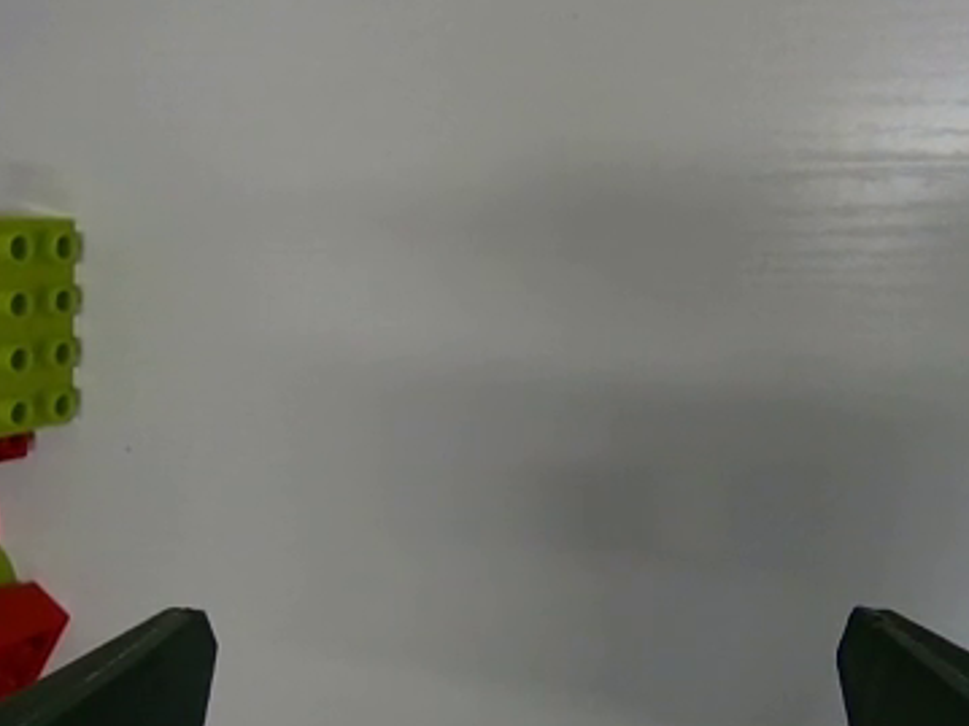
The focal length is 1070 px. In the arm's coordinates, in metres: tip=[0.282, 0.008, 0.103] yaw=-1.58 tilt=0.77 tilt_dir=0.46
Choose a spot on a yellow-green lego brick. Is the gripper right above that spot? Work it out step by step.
Yellow-green lego brick: pixel (4, 268)
Where the gripper would land: (724, 482)
Error right in the image ≈ -0.199 m
Error up in the image ≈ 0.052 m
Image right, in the arm's axes = (cos(yaw), sin(yaw)) = (cos(-1.58), sin(-1.58)) = (-0.009, -1.000)
Image up, in the arm's axes = (-sin(yaw), cos(yaw)) = (1.000, -0.009)
Move = error right × image right + error up × image up = -0.199 × (-0.009, -1.000) + 0.052 × (1.000, -0.009) = (0.054, 0.199) m
Goal = tip + move = (0.282, 0.008) + (0.054, 0.199) = (0.336, 0.207) m
Length of the move = √(0.054² + 0.199²) = 0.206 m
Lined up (within 0.02 m)? 0.206 ≥ 0.02, so no
